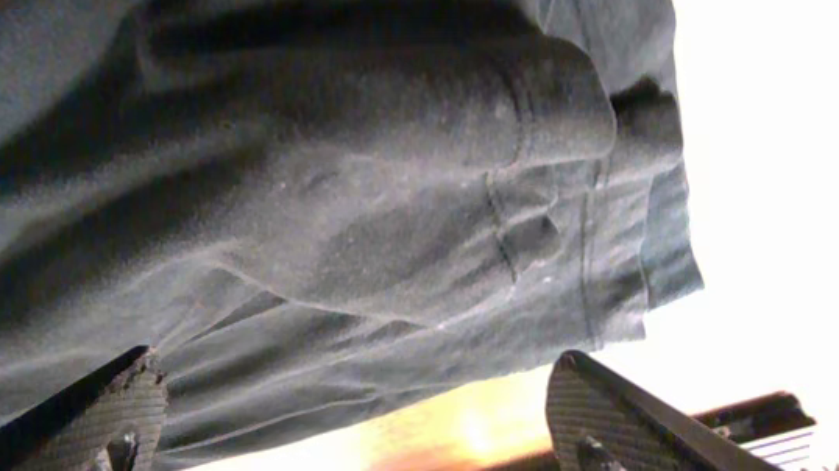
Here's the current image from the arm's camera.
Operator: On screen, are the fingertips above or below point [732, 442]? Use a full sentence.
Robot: The fingertips appear above point [732, 442] in the picture.
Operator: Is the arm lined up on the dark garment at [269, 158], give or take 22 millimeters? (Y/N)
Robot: N.
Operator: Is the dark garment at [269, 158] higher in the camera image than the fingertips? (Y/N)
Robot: Y.
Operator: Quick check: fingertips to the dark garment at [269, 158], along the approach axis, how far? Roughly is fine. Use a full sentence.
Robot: Along where the gripper points, the separation between its tips and the dark garment at [269, 158] is 0.05 meters.
